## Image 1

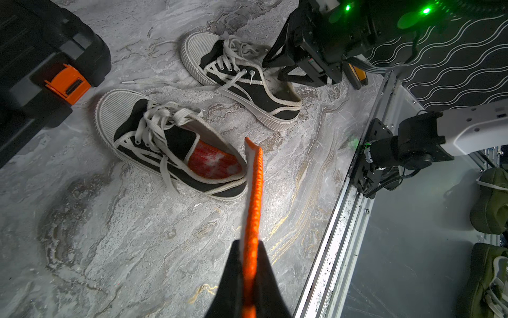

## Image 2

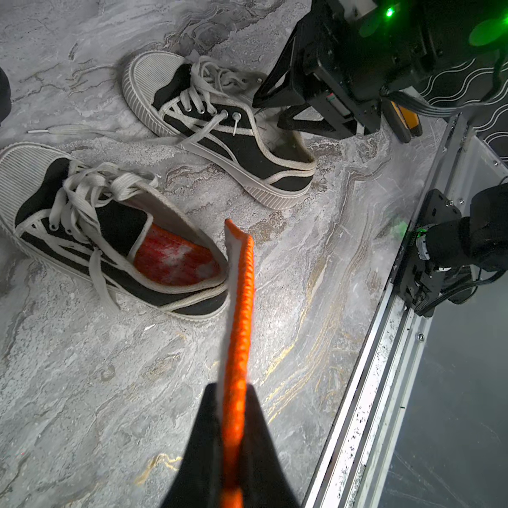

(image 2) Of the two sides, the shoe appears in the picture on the left.
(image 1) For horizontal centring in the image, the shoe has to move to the right.
